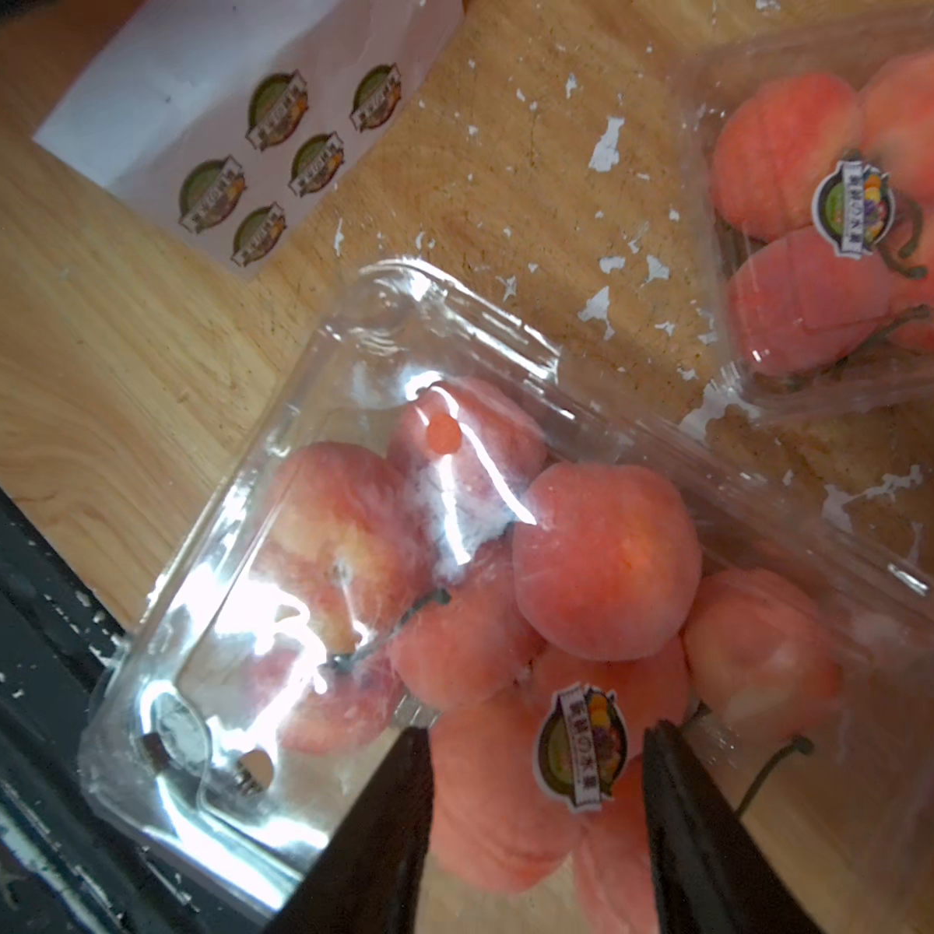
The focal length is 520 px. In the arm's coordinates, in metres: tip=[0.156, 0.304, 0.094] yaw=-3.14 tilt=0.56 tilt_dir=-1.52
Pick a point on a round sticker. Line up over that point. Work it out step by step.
Round sticker: pixel (582, 744)
Where the gripper would land: (545, 725)
Offset right in the image ≈ 0.008 m
Offset up in the image ≈ -0.005 m
Image right, in the arm's axes = (cos(yaw), sin(yaw)) = (cos(-3.14), sin(-3.14)) = (-1.000, -0.002)
Image up, in the arm's axes = (-sin(yaw), cos(yaw)) = (0.002, -1.000)
Move = offset right * image right + offset up * image up = 0.008 * (-1.000, -0.002) + (-0.005) * (0.002, -1.000) = (-0.008, 0.005) m
Goal = tip + move = (0.156, 0.304) + (-0.008, 0.005) = (0.148, 0.309) m
Length of the move = sqrt((-0.008)^2 + 0.005^2) = 0.009 m
Lined up before the move (within 0.02 m)? 0.009 < 0.02, so yes
